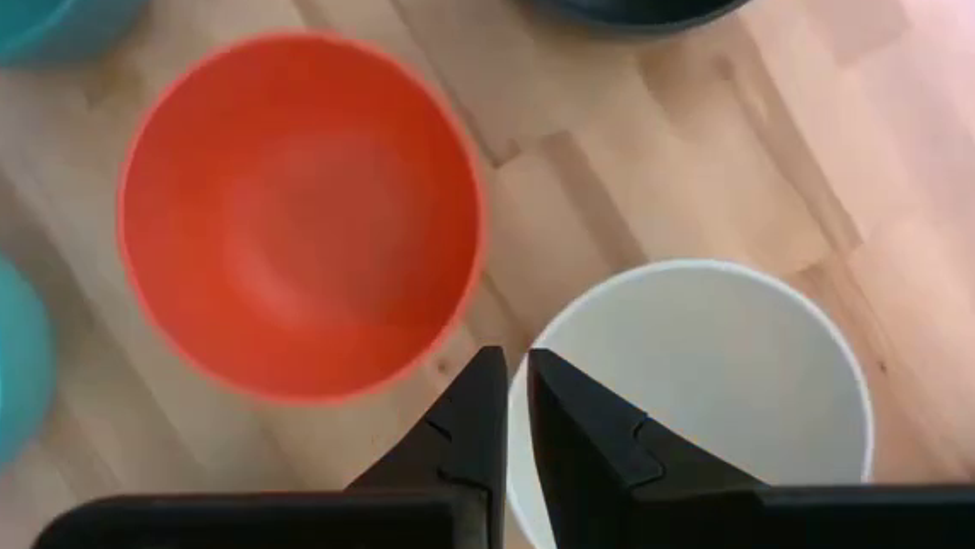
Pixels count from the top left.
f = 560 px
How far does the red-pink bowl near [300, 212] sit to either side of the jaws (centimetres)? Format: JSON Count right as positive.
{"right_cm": -10.2}
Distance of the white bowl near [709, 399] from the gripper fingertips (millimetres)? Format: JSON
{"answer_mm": 212}
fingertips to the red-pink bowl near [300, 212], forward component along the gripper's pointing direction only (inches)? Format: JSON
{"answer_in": 7.3}
